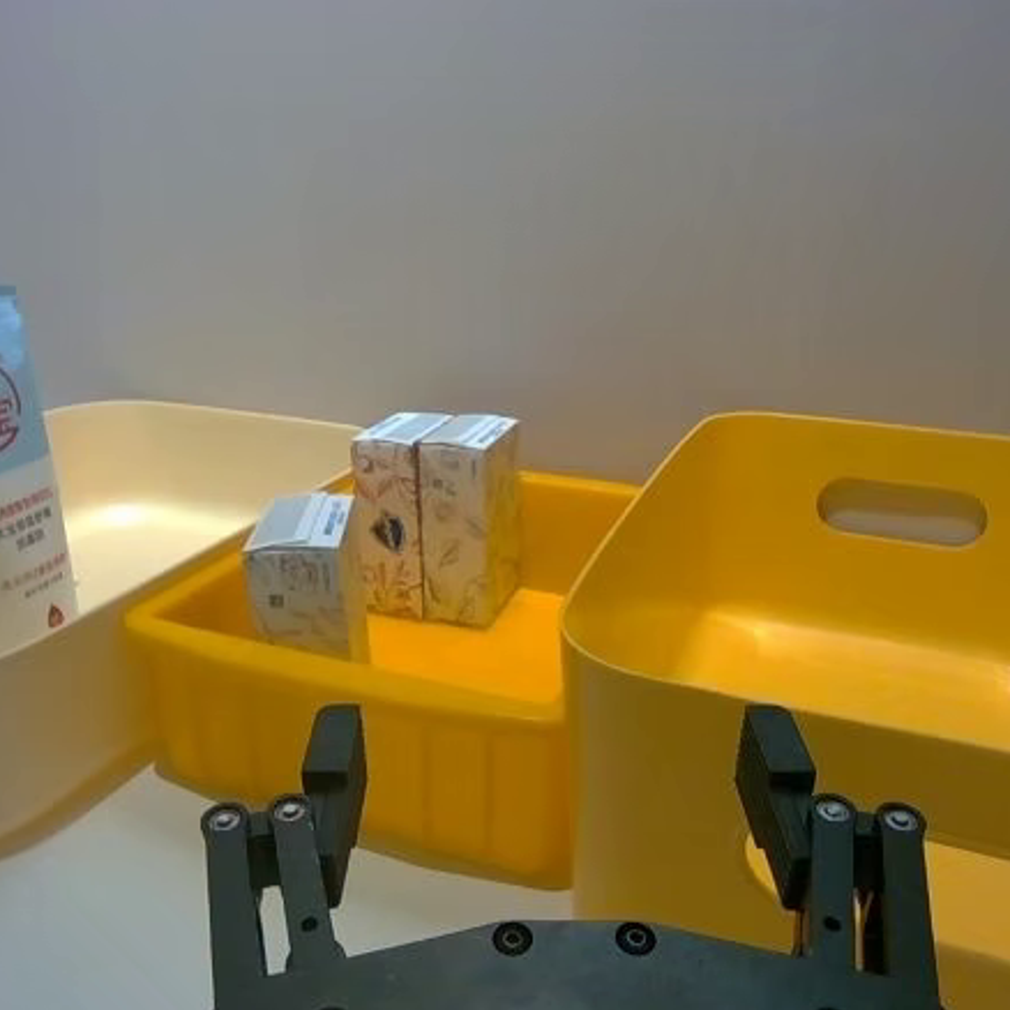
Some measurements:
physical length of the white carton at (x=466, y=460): 107 millimetres.
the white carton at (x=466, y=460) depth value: 437 millimetres.
